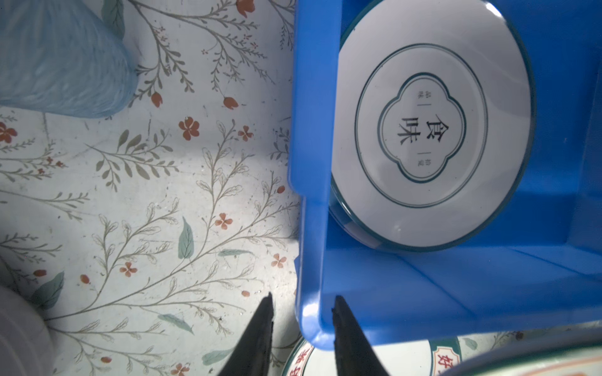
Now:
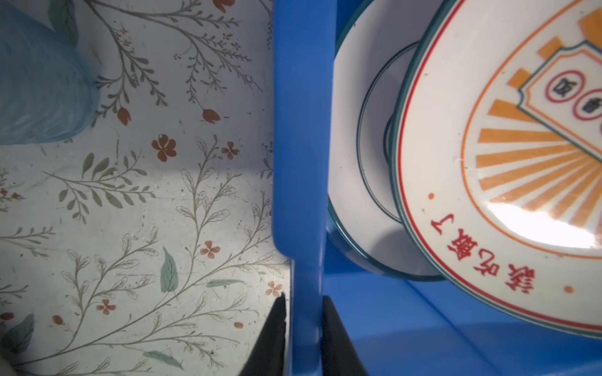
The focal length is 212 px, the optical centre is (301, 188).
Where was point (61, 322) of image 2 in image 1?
[87, 282]
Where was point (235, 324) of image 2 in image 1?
[243, 293]
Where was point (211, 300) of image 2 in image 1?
[222, 269]
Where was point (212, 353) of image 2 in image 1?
[220, 320]
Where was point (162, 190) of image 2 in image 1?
[185, 166]
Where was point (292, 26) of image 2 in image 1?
[310, 20]
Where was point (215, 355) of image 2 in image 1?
[223, 322]
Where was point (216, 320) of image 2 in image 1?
[225, 287]
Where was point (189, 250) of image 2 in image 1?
[205, 221]
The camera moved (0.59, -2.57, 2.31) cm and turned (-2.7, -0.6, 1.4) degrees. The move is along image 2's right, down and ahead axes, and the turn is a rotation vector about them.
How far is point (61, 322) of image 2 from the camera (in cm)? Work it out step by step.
Same point in image 1: (87, 282)
Lens distortion: small, but non-square pixels can throw off triangulation
Estimated depth ≈ 16.1 cm
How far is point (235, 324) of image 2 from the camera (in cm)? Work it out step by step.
Same point in image 1: (243, 293)
Lens distortion: small, but non-square pixels can throw off triangulation
Estimated depth ≈ 18.4 cm
